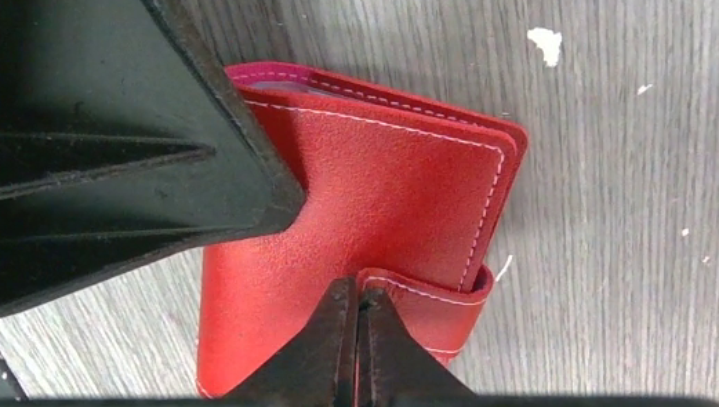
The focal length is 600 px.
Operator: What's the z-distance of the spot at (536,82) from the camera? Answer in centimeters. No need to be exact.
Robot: 15
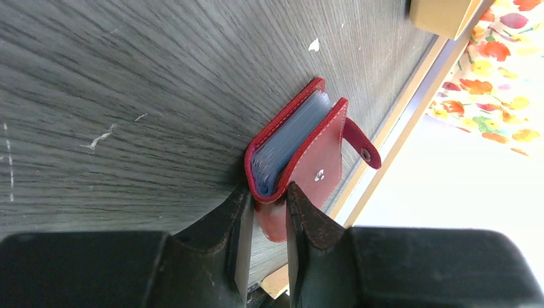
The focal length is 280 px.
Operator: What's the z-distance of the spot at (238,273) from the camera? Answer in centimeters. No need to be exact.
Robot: 8
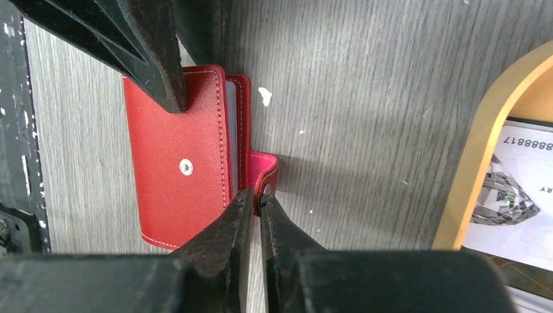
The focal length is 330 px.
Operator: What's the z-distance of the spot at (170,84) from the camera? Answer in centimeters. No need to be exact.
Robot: 14
